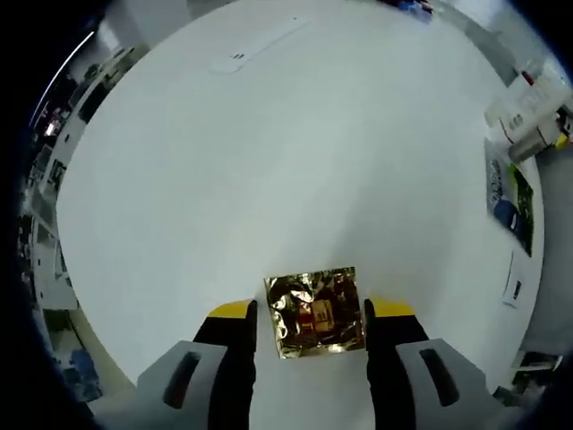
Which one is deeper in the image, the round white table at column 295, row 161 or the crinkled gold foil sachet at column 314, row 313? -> It's the round white table.
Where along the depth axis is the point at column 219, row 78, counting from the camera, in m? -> Somewhere near 0.167 m.
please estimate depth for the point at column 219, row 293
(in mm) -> 122 mm, roughly.
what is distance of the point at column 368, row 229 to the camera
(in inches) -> The point at column 368, row 229 sits about 5.1 in away.
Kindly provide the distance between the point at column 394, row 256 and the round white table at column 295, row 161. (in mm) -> 102 mm
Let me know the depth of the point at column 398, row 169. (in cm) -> About 13.9 cm.
